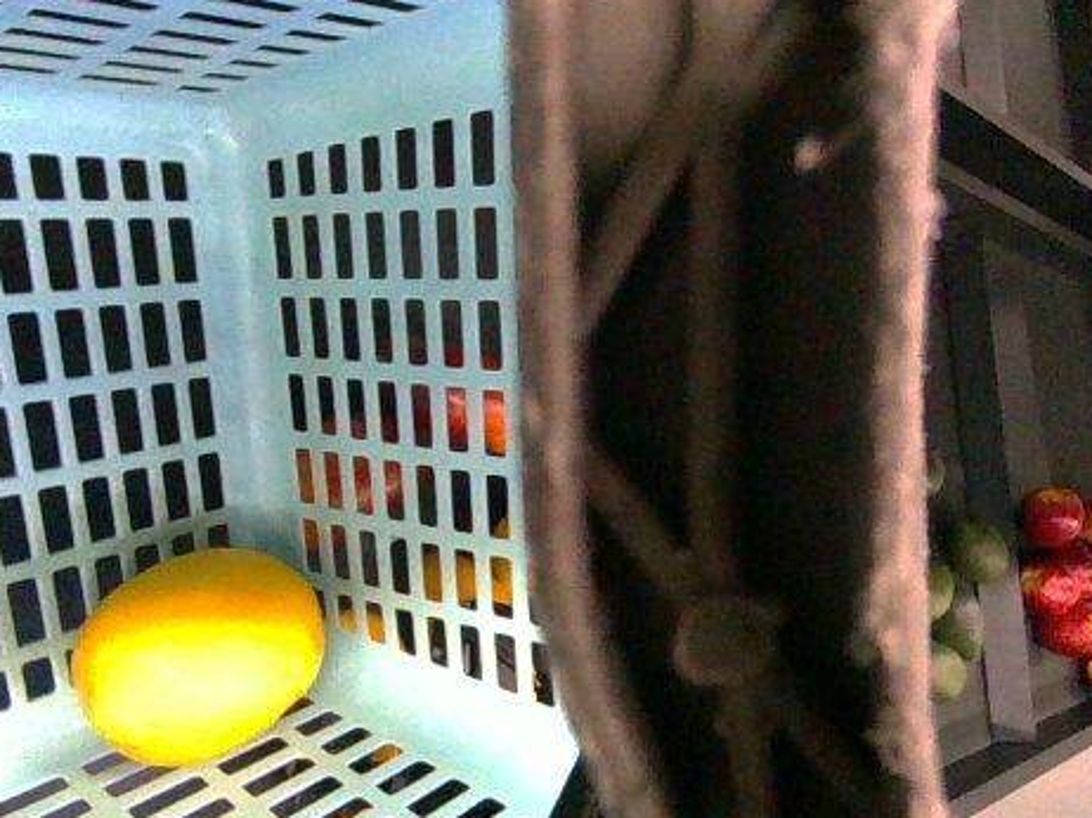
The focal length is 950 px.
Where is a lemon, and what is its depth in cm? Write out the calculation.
Position in the image: (202, 651)
Opposite edges: (156, 566), (245, 744)
Size in pixels = √((245 − 156)² + (744 − 566)²) = 199 px
Physical size ≈ 6.1 cm
Depth = focal length × physical size / size in pixels = 950 × 6.1 / 199 = 29.1 cm
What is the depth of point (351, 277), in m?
0.291
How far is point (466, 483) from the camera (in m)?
0.283
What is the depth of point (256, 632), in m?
0.284
